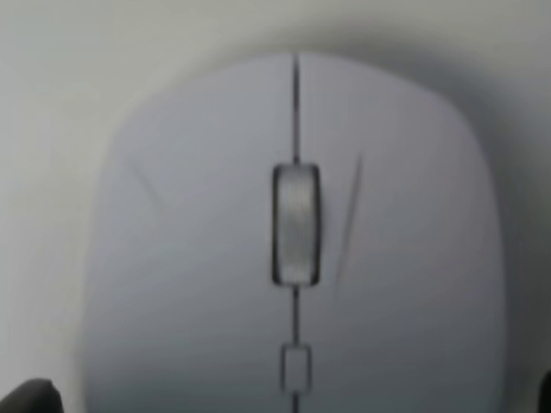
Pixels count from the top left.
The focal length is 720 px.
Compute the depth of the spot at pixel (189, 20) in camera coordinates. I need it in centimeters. About 11.8 cm
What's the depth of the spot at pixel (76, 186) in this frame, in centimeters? About 12.5 cm
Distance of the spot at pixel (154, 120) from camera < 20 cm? Yep
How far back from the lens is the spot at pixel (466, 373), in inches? About 4.0 in
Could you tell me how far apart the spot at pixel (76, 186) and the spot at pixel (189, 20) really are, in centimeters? About 3.4 cm
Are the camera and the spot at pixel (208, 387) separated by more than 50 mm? Yep
